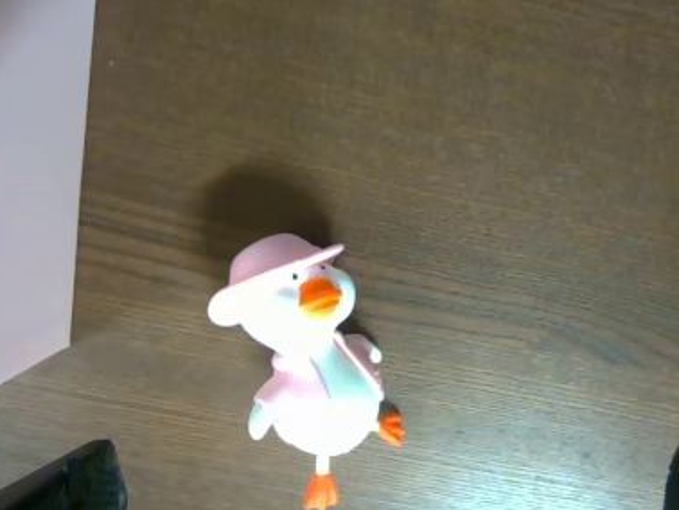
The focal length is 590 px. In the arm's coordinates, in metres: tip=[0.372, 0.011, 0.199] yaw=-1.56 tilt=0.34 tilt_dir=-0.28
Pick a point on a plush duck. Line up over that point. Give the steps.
Plush duck: pixel (286, 298)
Spot straight below the gripper: (364, 284)
Error right in the picture ≈ -0.034 m
Error up in the picture ≈ 0.001 m
Picture right, in the arm's axes = (cos(yaw), sin(yaw)) = (cos(-1.56), sin(-1.56)) = (0.011, -1.000)
Picture up, in the arm's axes = (-sin(yaw), cos(yaw)) = (1.000, 0.011)
Move = error right · picture right + error up · picture up = -0.034 · (0.011, -1.000) + 0.001 · (1.000, 0.011) = (0.001, 0.034) m
Target = tip + move = (0.372, 0.011) + (0.001, 0.034) = (0.373, 0.045) m
Length of the move = √(0.001² + 0.034²) = 0.034 m
Lined up to begin with (within 0.02 m)? 0.034 ≥ 0.02, so no
